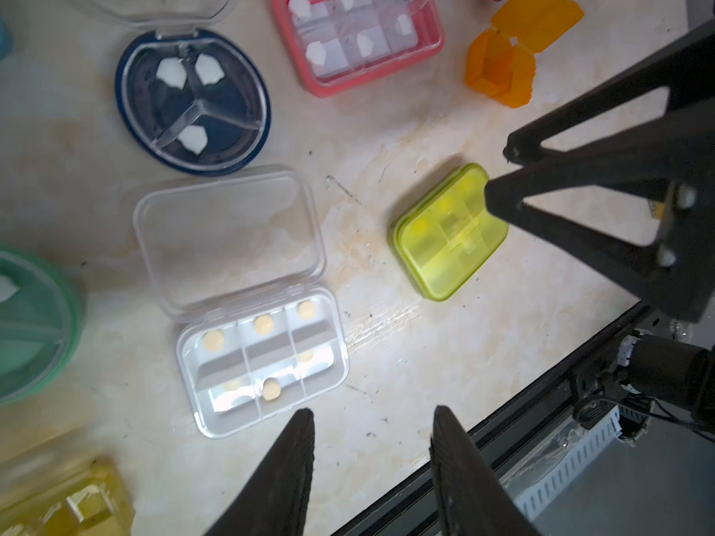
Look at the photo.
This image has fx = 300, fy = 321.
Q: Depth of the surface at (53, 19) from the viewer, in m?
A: 0.153 m
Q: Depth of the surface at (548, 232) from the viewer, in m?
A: 0.121 m
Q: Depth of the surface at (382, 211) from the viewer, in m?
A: 0.227 m
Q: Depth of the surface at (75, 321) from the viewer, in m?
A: 0.154 m
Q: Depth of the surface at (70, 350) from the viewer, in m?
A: 0.153 m
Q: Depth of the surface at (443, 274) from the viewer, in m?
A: 0.226 m
